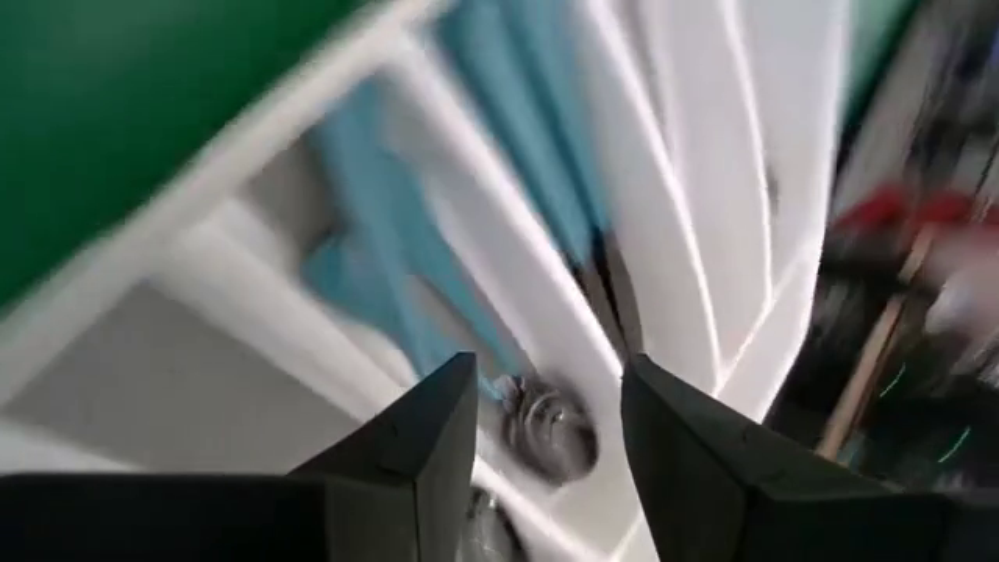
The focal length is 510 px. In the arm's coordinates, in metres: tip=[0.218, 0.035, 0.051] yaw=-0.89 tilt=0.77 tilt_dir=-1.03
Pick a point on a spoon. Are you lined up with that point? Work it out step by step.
Spoon: at (539, 422)
Going straight down, the gripper lands at: (414, 293)
Gap right in the picture ~ 0.046 m
Gap up in the picture ~ -0.069 m
Picture right, in the arm's axes = (cos(yaw), sin(yaw)) = (cos(-0.89), sin(-0.89)) = (0.629, -0.777)
Picture up, in the arm's axes = (-sin(yaw), cos(yaw)) = (0.777, 0.629)
Move = gap right * picture right + gap up * picture up = 0.046 * (0.629, -0.777) + (-0.069) * (0.777, 0.629) = (-0.025, -0.079) m
New position = tip + move = (0.218, 0.035) + (-0.025, -0.079) = (0.193, -0.044) m
Length of the move = sqrt((-0.025)**2 + (-0.079)**2) = 0.083 m
Lined up (within 0.02 m)? 0.083 >= 0.02, so no
